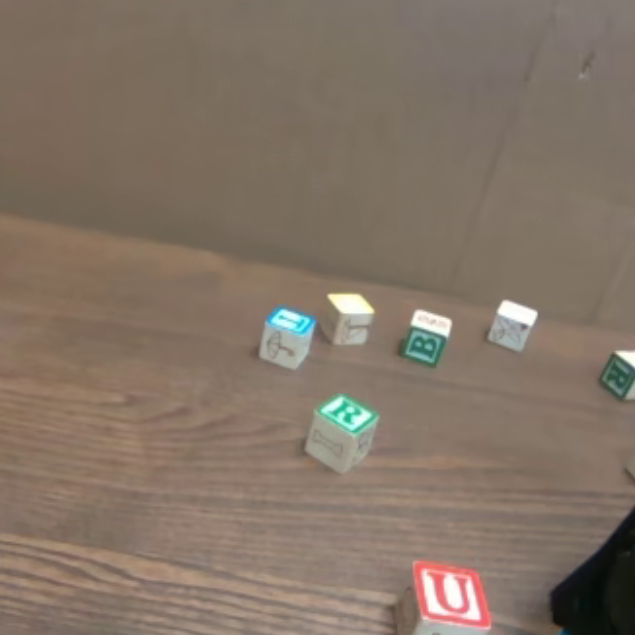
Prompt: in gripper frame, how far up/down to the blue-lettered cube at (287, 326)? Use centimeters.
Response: 11.6 cm down

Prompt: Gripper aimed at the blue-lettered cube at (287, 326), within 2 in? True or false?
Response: false

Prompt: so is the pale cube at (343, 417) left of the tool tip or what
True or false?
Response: false

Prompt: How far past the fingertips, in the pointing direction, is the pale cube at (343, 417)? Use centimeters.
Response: approx. 24.2 cm

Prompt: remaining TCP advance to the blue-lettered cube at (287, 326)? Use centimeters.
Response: approx. 33.8 cm

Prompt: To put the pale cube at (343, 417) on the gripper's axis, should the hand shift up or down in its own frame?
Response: down

